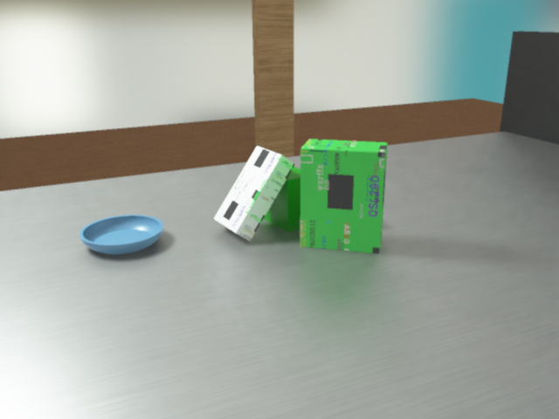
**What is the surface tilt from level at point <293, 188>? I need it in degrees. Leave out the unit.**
90

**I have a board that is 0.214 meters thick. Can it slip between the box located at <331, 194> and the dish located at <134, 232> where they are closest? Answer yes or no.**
no

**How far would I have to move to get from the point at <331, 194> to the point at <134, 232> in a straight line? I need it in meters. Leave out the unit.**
0.208

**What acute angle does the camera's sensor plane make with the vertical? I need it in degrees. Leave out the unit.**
20

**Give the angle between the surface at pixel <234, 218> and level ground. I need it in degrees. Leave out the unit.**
52

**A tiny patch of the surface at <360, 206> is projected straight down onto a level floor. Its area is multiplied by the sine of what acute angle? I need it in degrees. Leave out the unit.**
0

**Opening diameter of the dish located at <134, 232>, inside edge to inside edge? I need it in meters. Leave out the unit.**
0.074

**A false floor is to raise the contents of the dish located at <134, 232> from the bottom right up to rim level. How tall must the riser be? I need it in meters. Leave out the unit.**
0.012

